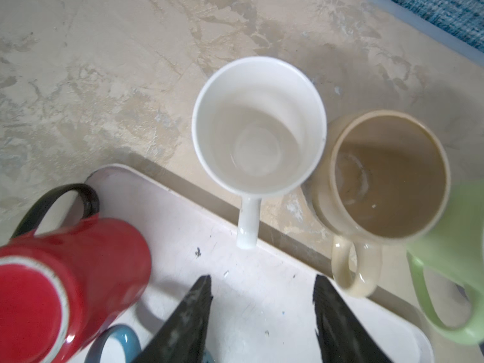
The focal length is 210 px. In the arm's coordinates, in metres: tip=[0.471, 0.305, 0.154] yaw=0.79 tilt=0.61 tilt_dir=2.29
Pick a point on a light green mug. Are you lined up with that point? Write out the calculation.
Light green mug: at (464, 245)
Going straight down, the gripper lands at: (257, 242)
Error right in the image: about 0.133 m
Error up in the image: about 0.012 m
Image right, in the arm's axes = (cos(yaw), sin(yaw)) = (cos(0.79), sin(0.79)) = (0.704, 0.710)
Image up, in the arm's axes = (-sin(yaw), cos(yaw)) = (-0.710, 0.704)
Move = error right * image right + error up * image up = 0.133 * (0.704, 0.710) + 0.012 * (-0.710, 0.704) = (0.085, 0.103) m
New position = tip + move = (0.471, 0.305) + (0.085, 0.103) = (0.556, 0.408) m
Length of the move = sqrt(0.085^2 + 0.103^2) = 0.134 m
Lined up (within 0.02 m)? 0.134 >= 0.02, so no
